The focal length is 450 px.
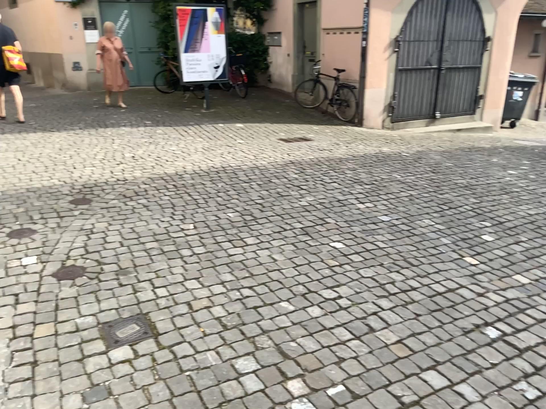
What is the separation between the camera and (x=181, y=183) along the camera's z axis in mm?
4660

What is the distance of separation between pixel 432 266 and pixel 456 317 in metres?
0.65

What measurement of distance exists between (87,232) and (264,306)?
1660 mm

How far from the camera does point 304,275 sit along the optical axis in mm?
2908

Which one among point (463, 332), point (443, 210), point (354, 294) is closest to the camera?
point (463, 332)

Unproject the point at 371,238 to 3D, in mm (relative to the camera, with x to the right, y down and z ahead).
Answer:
(801, 264, 3537)

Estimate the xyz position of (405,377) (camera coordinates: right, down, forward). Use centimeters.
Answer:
(61, 77, 203)

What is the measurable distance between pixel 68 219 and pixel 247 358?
7.43 feet

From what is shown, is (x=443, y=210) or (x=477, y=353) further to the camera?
(x=443, y=210)

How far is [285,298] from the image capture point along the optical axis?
8.59 feet

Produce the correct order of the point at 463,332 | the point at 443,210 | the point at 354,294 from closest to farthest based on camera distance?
the point at 463,332 → the point at 354,294 → the point at 443,210

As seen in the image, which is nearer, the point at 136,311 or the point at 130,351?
the point at 130,351

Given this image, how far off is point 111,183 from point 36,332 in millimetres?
2544

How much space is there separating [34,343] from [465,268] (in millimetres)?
2666

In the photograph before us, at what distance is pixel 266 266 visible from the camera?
3002 millimetres

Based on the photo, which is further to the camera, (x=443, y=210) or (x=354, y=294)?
(x=443, y=210)

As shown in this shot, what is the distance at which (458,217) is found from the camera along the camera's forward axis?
4133 millimetres

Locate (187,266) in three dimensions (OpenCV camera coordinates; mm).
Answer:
(-524, 400, 2945)

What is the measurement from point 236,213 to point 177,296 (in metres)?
1.45

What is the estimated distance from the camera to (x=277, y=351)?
2.15m

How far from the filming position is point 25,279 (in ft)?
8.98

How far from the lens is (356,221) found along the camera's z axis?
12.7ft

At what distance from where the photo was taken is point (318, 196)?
4508mm
